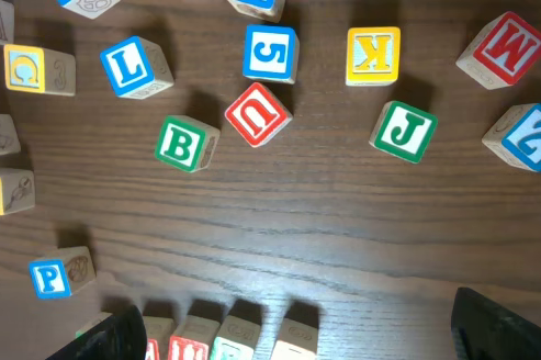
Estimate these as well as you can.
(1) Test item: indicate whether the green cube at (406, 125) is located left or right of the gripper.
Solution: Easy: right.
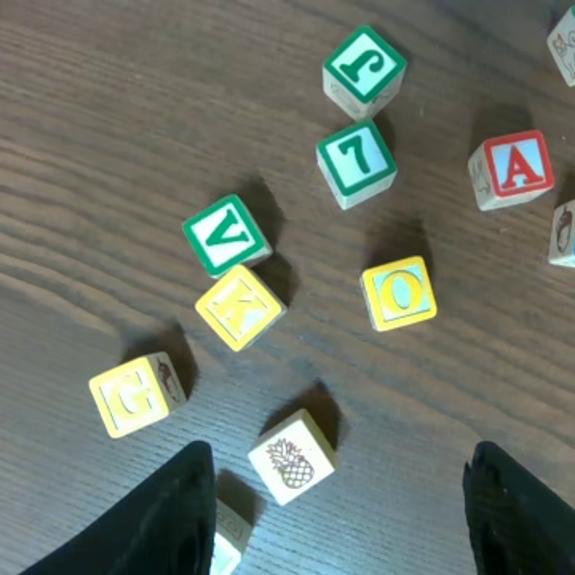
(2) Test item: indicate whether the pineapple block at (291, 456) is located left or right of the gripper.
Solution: Easy: left.
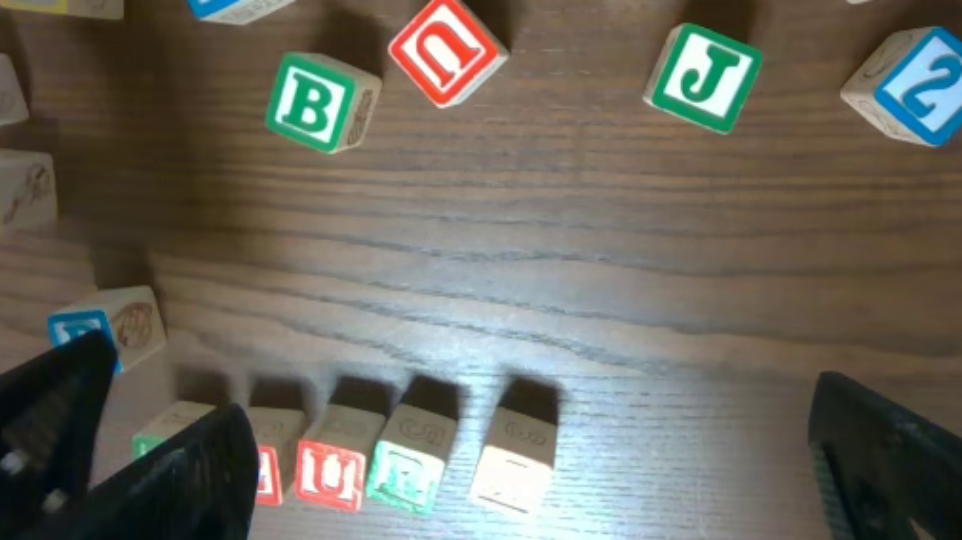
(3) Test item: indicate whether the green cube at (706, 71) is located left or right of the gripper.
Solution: Easy: right.
